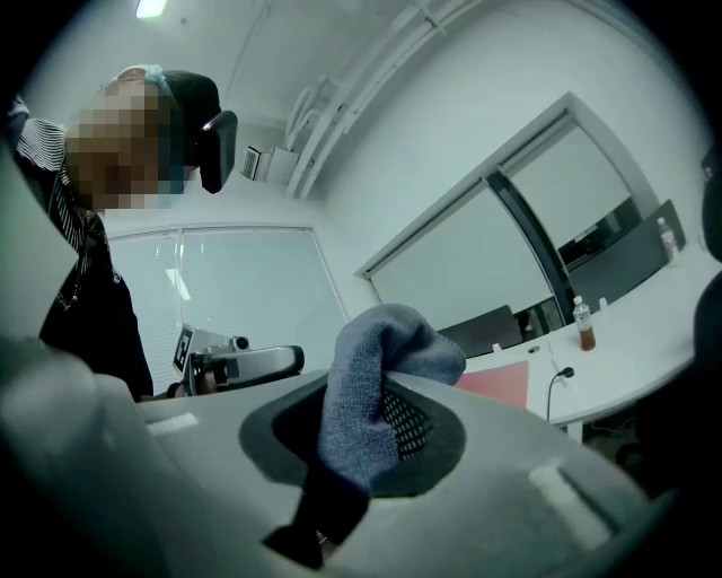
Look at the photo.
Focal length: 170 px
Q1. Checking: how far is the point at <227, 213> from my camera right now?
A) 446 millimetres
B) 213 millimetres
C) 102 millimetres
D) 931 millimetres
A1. D

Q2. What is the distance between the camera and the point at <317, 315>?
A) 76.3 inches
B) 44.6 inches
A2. B

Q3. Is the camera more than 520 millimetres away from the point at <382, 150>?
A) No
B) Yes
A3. B

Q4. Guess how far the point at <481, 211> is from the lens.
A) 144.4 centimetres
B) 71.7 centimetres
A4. B

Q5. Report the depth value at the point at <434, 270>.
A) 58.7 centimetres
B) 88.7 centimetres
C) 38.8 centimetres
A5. B

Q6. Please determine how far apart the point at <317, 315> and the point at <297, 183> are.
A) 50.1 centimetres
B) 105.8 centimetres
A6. B

